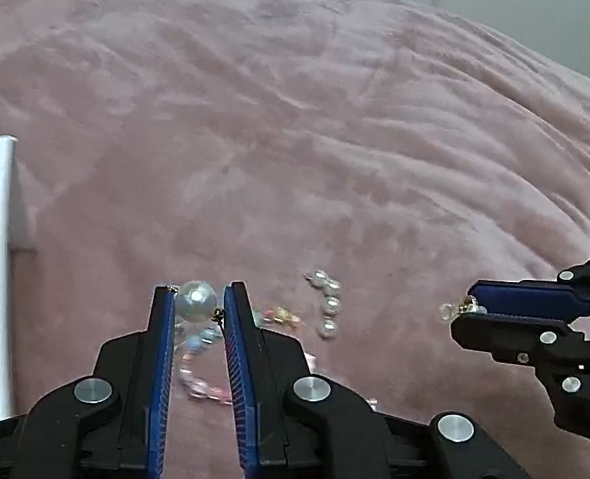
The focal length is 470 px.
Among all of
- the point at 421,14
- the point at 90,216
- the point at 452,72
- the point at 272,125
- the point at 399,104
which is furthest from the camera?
the point at 421,14

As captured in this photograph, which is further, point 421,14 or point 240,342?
point 421,14

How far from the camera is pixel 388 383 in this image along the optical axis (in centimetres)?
28.4

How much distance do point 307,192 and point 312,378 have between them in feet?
0.977

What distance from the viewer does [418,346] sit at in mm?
303

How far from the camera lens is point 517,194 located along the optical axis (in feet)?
1.397

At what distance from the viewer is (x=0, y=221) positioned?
181 millimetres

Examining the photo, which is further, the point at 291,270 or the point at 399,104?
the point at 399,104

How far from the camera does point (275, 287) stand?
0.314 meters

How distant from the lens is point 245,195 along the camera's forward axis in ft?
1.180

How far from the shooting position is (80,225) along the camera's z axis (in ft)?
1.001

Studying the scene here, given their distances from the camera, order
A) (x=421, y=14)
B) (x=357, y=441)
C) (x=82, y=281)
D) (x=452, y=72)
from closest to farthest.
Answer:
1. (x=357, y=441)
2. (x=82, y=281)
3. (x=452, y=72)
4. (x=421, y=14)

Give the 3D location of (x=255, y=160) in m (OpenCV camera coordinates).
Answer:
(-0.033, -0.066, 0.391)

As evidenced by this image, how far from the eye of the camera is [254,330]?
0.102 metres

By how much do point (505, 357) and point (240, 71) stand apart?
1.319 feet

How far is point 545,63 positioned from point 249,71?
511mm

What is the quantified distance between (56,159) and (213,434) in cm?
24.2

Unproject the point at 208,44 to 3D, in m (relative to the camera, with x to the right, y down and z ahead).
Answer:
(-0.094, -0.222, 0.502)

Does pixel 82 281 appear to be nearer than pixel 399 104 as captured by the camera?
Yes

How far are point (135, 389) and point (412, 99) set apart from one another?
1.594ft

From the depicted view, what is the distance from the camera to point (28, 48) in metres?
0.420

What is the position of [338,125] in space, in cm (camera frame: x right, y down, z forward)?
(4.4, -10.9, 45.0)

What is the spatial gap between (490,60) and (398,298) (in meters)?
0.441
